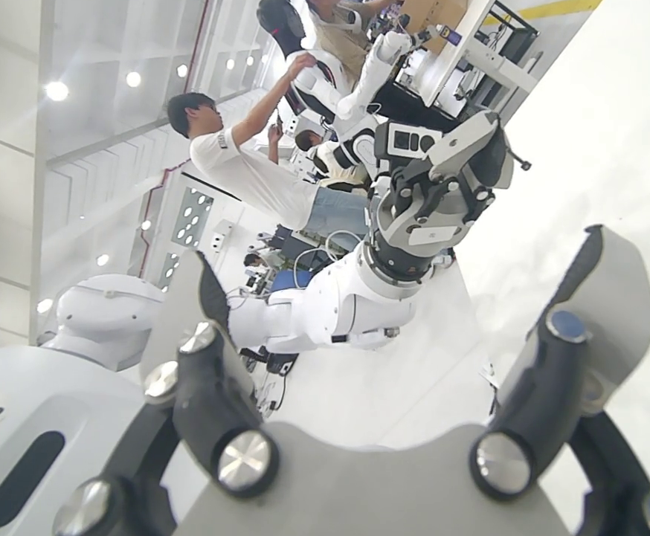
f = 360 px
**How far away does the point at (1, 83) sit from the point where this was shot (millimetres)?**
around 3230 mm

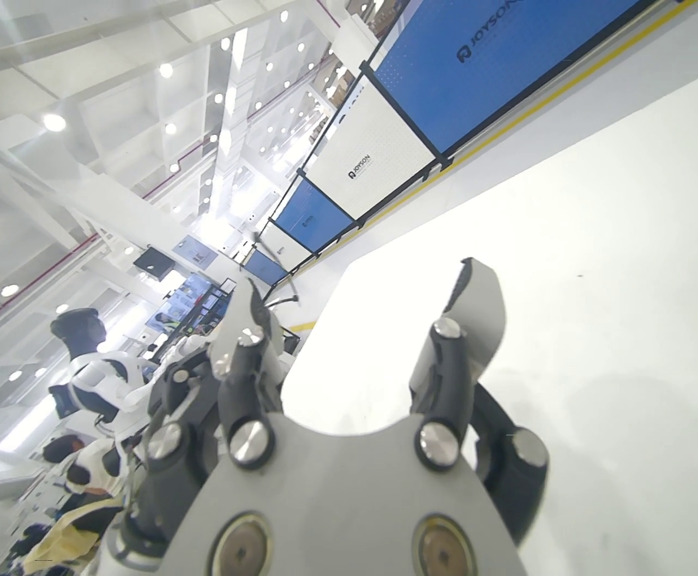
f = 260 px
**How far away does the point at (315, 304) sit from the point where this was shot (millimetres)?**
around 2891 mm

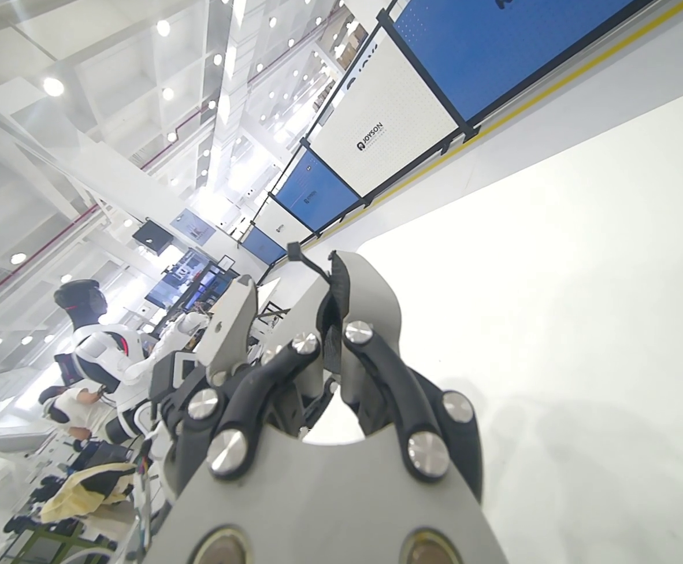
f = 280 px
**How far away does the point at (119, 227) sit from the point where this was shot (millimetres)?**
around 5400 mm

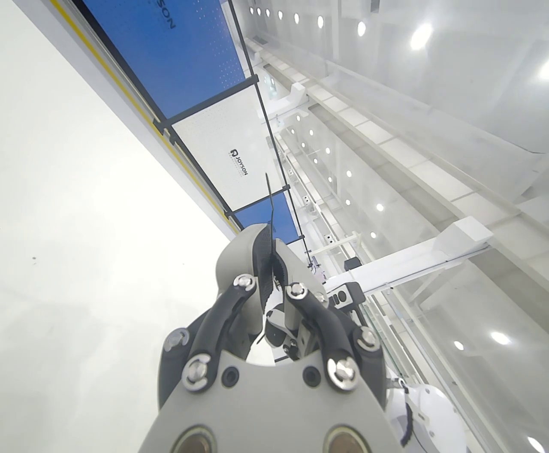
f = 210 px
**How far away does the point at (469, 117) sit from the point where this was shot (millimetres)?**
around 3364 mm

